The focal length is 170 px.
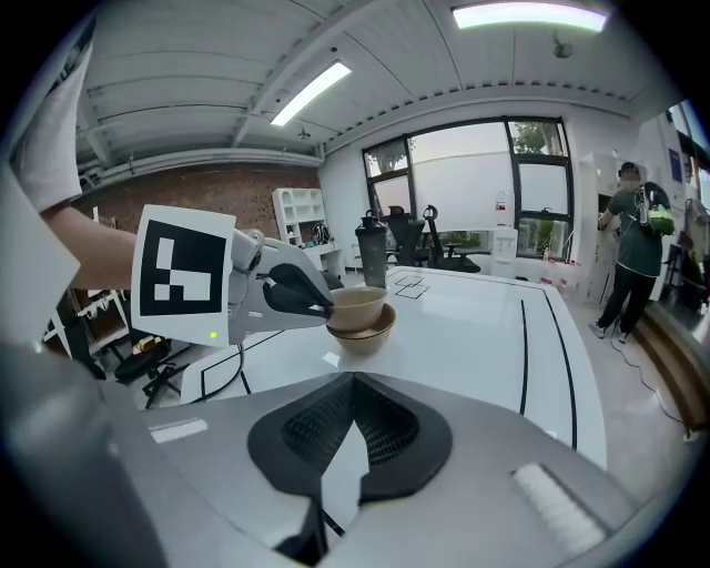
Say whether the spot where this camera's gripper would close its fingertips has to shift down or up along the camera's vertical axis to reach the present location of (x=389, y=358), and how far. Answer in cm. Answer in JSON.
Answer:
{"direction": "down", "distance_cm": 6.0}

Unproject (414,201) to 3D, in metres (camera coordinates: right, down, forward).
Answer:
(1.047, -1.534, 2.705)

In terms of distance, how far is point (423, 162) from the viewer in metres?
2.356

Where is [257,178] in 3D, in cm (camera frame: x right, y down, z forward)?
(-173.3, -195.0, 242.9)

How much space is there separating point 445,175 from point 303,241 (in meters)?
2.822

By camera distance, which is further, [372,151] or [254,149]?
[372,151]

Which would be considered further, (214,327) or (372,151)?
(372,151)

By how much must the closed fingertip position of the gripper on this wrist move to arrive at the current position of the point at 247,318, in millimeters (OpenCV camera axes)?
(-89, -25, 28)

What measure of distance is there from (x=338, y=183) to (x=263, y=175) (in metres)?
1.501

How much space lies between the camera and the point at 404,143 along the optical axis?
232.6 cm

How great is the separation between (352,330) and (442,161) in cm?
319.7

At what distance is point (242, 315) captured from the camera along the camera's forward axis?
0.130m

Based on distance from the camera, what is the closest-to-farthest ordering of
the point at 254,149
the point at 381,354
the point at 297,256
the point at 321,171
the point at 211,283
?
the point at 211,283
the point at 297,256
the point at 381,354
the point at 254,149
the point at 321,171

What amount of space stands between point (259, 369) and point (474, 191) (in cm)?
316.3

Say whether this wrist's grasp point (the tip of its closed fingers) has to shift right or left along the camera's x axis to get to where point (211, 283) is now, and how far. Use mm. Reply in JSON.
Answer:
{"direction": "left", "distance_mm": 85}

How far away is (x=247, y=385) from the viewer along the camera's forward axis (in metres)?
0.217

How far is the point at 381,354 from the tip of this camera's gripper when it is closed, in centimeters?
17.4

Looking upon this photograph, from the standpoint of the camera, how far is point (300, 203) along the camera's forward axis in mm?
2904

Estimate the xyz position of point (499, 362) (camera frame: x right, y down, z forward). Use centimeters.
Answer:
(21.5, 11.2, 19.2)

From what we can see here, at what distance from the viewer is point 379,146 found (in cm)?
257.4

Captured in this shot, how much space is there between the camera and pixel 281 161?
2.489 meters

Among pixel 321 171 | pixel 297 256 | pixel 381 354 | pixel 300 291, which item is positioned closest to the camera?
pixel 297 256

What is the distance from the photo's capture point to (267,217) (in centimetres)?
271.4

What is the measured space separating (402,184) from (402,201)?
12.12 inches

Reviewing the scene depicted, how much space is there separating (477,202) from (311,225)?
120.11 inches

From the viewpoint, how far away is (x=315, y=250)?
2.905m

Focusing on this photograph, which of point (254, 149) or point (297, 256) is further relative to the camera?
point (254, 149)
